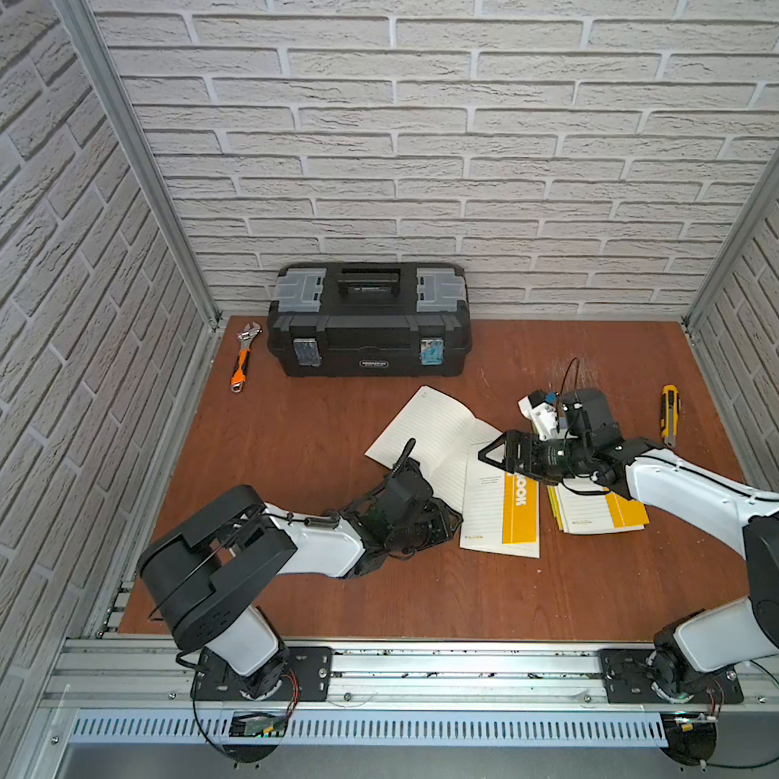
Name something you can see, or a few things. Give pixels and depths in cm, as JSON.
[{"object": "yellow black utility knife", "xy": [670, 394], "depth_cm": 107.4}, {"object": "orange handled adjustable wrench", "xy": [240, 370], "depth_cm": 110.9}, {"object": "black plastic toolbox", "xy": [326, 319], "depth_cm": 98.0}]
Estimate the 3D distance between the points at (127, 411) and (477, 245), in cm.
77.1
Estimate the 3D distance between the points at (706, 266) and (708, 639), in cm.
85.0
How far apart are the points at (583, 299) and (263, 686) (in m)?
1.017
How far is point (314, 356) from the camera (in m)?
1.022
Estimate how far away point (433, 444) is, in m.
0.985
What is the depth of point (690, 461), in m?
0.604
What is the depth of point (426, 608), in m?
0.819
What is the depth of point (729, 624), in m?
0.559
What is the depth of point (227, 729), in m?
0.715
